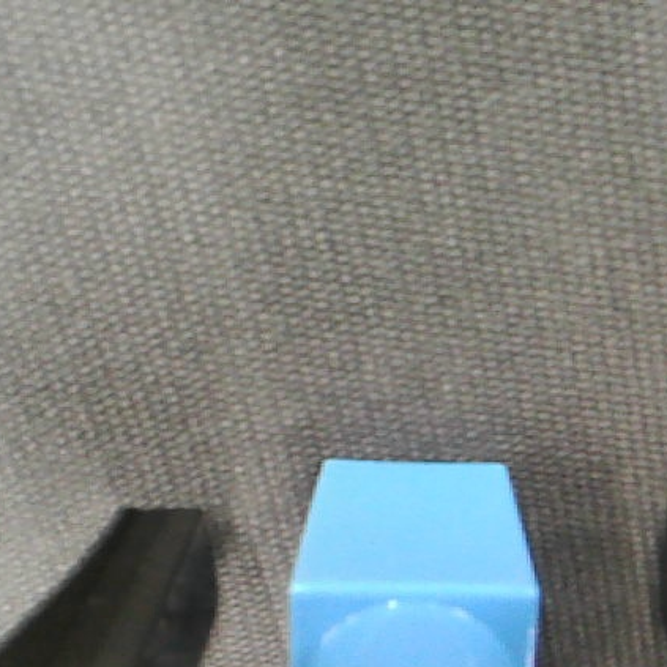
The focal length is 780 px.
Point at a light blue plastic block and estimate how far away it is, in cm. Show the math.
Position in the image: (413, 590)
Edges: (290, 608), (538, 608)
Size in the image = 538 - 290 = 248 px
Real size: about 3.1 cm
Depth = focal length * real size / size in the image = 780 * 3.1 / 248 = 9.8 cm
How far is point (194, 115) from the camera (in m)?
0.113
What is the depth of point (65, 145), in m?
0.115
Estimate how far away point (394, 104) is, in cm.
11.3
